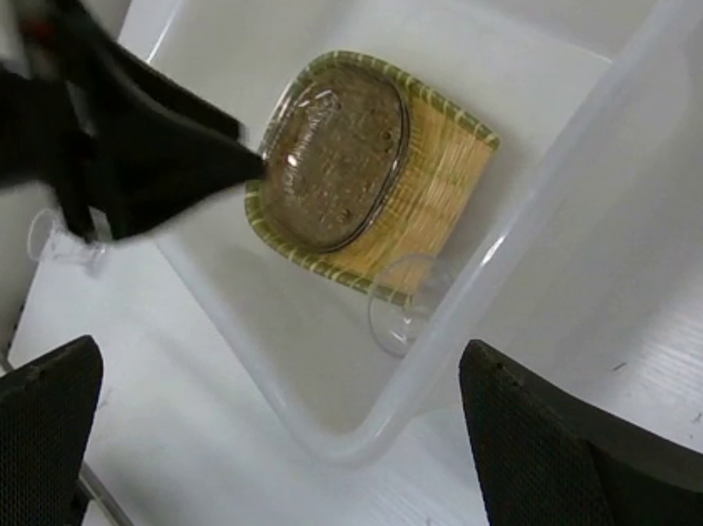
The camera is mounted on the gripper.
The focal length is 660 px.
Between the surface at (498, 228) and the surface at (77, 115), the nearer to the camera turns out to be the surface at (77, 115).
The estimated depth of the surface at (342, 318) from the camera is 50.6cm.
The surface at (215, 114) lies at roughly 33.5cm from the camera.
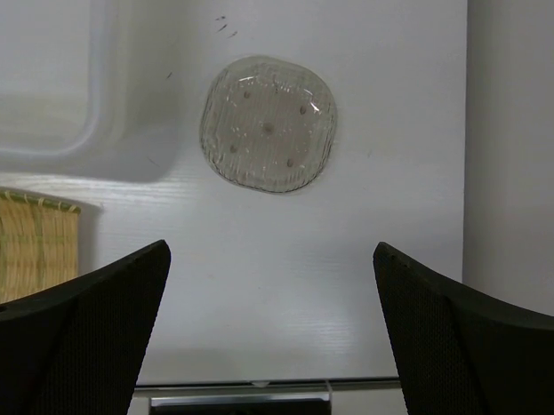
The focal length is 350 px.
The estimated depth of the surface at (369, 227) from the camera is 40.9cm.
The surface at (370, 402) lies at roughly 40.6cm from the camera.
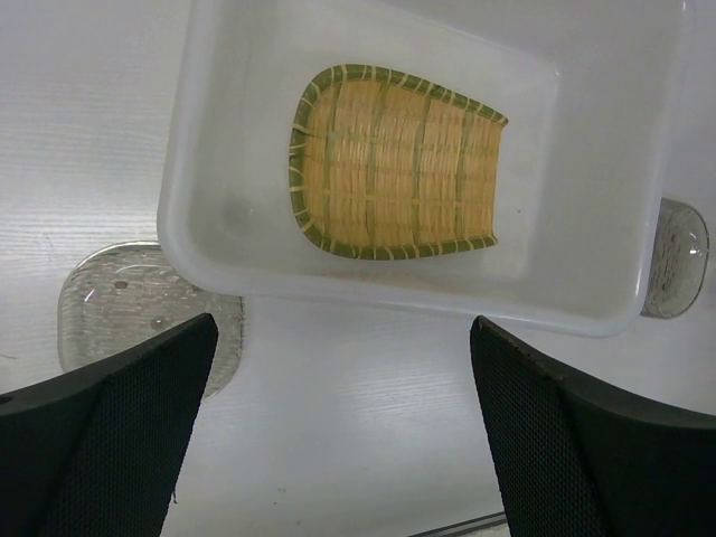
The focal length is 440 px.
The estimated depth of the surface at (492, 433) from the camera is 12.3cm.
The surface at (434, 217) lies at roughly 43.1cm from the camera.
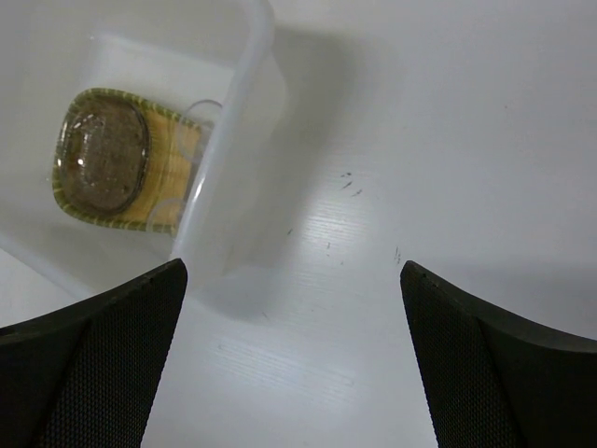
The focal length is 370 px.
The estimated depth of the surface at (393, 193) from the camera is 36.9cm.
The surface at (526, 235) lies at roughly 32.8cm from the camera.
